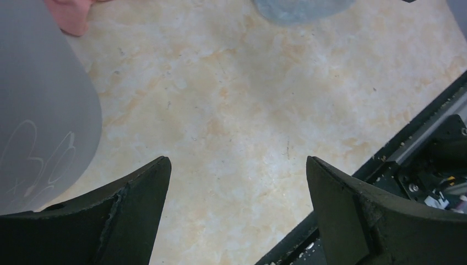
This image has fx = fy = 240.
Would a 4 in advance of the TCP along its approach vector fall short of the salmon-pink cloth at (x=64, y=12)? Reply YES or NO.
YES.
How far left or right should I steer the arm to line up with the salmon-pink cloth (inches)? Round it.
7 in to the left.
